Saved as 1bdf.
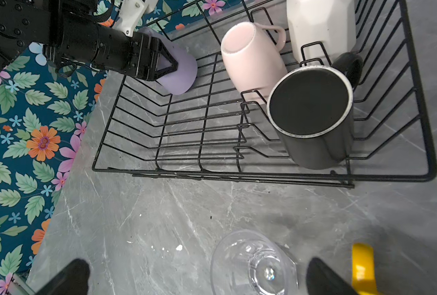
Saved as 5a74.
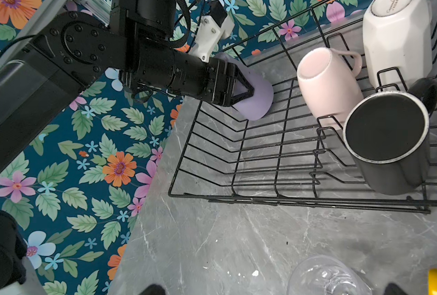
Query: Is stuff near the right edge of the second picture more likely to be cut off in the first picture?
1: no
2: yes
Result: 1: no
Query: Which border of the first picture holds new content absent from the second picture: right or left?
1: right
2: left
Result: 1: right
